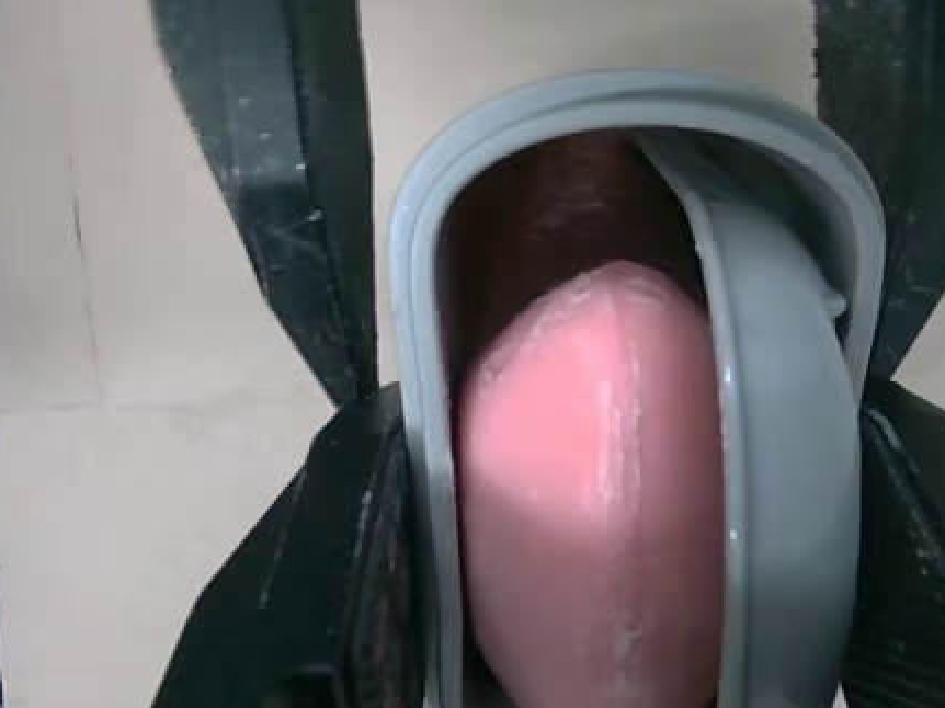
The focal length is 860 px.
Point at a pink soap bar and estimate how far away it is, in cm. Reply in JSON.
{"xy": [588, 410], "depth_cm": 6.2}
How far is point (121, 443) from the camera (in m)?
0.202
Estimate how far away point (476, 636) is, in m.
0.074
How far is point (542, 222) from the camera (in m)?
0.080
